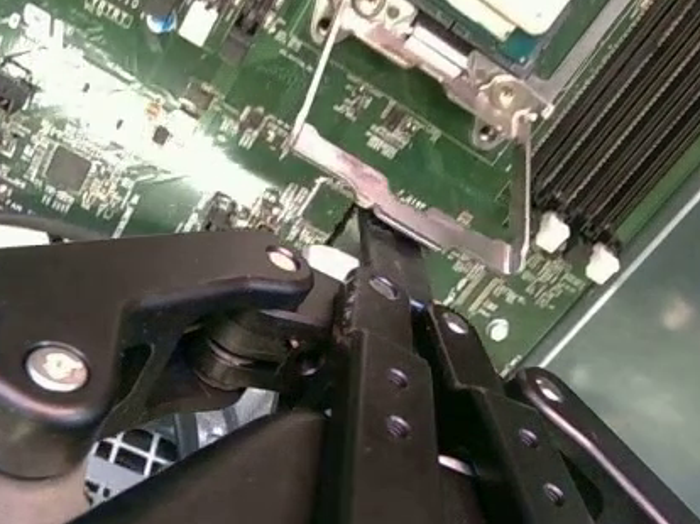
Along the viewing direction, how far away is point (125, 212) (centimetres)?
about 20.4 centimetres
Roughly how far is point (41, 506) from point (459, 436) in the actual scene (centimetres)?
about 5.9 centimetres
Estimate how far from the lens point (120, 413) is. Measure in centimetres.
about 9.1 centimetres
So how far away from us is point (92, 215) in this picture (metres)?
about 0.204 metres
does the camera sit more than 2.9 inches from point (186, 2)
yes
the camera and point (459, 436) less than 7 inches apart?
yes
